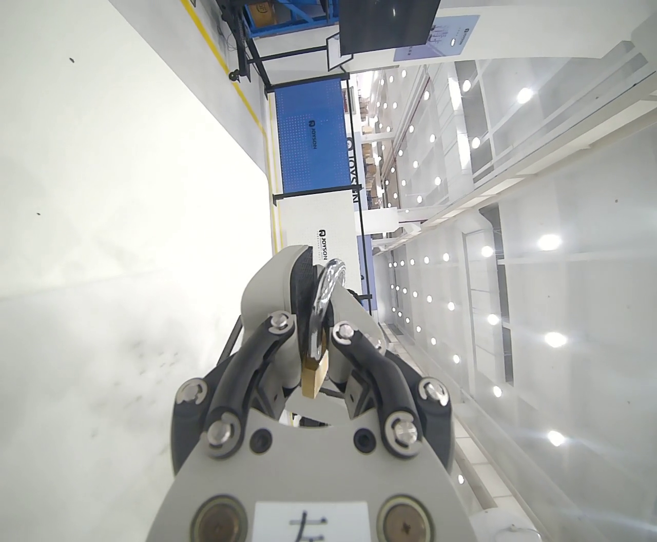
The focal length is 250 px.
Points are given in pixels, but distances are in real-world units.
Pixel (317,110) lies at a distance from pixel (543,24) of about 2.79 m.
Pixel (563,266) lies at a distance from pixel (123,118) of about 8.58 m.
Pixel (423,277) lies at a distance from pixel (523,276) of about 4.00 m.
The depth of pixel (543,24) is 2.37 m.
